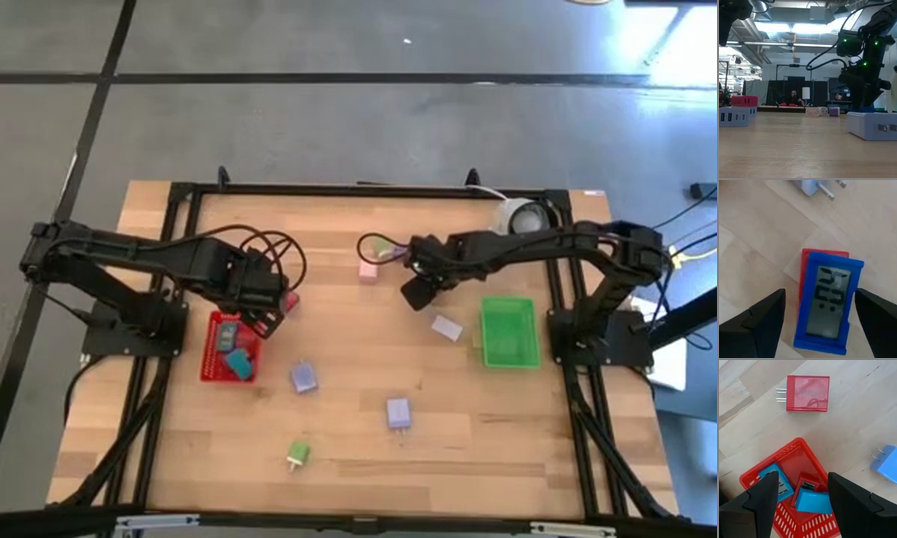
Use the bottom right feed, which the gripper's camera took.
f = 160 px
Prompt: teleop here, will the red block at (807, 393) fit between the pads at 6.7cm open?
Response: yes

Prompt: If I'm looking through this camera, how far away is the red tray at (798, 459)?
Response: Looks like 27.6cm.

